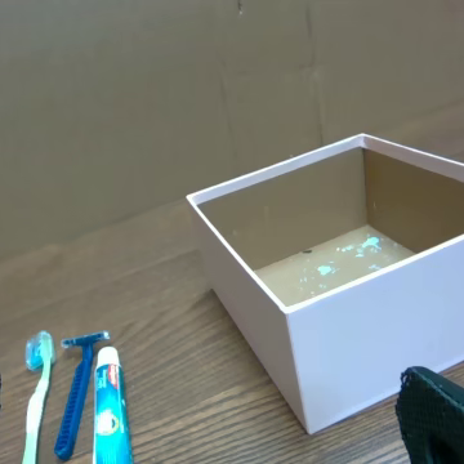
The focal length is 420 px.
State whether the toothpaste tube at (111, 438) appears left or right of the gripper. It's left for the toothpaste tube at (111, 438).
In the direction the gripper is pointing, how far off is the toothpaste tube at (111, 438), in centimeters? About 11.5 centimeters, forward only.
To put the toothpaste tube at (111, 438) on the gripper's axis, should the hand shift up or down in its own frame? Move down.
